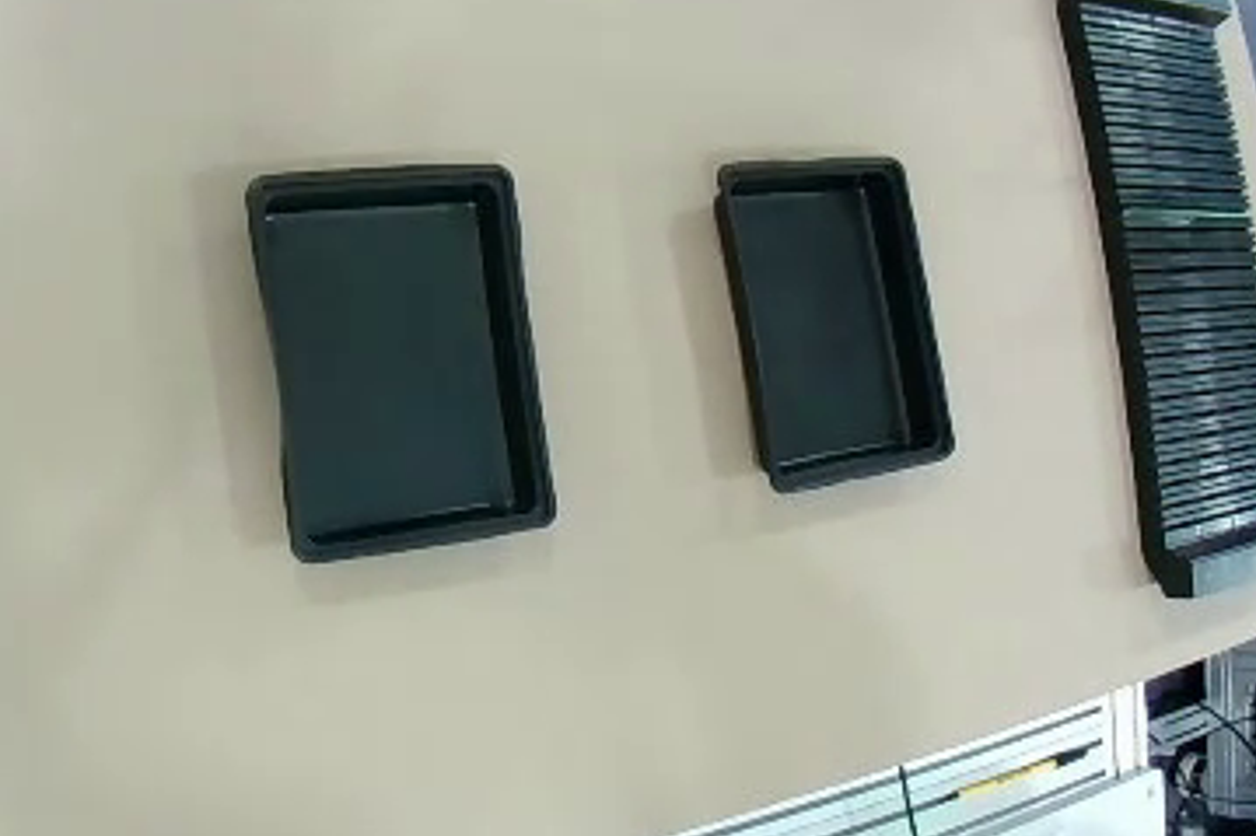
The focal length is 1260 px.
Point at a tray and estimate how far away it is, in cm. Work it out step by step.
Position in the image: (390, 271)
Opposite edges: (278, 371), (528, 338)
Apparent size = √((528 − 278)² + (371 − 338)²) = 252 px
Real size ≈ 12.9 cm
Depth = focal length × real size / apparent size = 1260 × 12.9 / 252 = 64.5 cm
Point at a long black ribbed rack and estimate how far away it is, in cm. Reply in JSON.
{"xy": [1222, 526], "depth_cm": 86.5}
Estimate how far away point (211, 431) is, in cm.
60.7
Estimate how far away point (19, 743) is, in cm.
57.0
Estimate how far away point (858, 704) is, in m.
0.755
